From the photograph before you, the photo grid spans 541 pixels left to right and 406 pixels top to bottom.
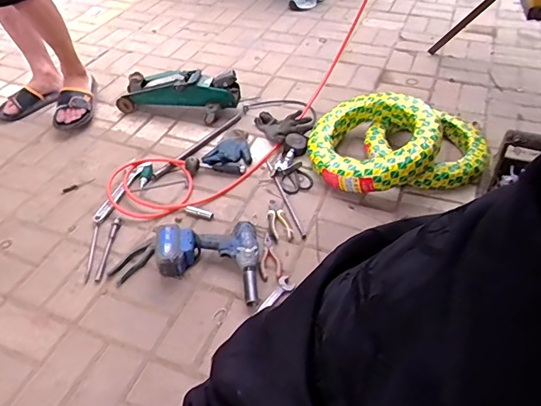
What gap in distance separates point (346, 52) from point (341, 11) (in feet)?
1.91

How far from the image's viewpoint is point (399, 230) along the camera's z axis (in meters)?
0.34

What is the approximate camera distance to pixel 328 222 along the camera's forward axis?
1.20 meters

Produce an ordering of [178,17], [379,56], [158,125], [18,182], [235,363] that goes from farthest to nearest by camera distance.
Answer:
1. [178,17]
2. [379,56]
3. [158,125]
4. [18,182]
5. [235,363]

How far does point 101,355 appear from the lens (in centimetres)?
90.7

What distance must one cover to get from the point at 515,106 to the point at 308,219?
0.98m

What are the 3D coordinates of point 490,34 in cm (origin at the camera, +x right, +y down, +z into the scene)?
(109.9, -84.3, 223.5)

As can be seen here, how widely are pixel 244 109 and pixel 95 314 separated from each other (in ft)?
2.98

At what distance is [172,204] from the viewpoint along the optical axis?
4.178ft

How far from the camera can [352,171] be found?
122.6 cm

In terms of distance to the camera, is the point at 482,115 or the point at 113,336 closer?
the point at 113,336

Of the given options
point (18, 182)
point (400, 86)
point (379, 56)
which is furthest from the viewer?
point (379, 56)

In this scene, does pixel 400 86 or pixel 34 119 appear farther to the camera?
pixel 400 86

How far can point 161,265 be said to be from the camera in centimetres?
102.8

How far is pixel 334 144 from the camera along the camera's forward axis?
1.40 meters

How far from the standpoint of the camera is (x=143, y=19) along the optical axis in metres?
2.30

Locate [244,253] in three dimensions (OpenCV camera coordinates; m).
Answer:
(-0.061, 0.120, 1.058)

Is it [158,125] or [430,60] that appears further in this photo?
[430,60]

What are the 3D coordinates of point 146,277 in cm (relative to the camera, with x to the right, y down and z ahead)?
(-29.7, 18.0, 107.2)

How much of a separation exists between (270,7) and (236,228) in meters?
1.76

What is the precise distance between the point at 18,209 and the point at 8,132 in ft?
1.47

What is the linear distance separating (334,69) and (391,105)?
578mm

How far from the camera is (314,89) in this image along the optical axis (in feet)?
5.89
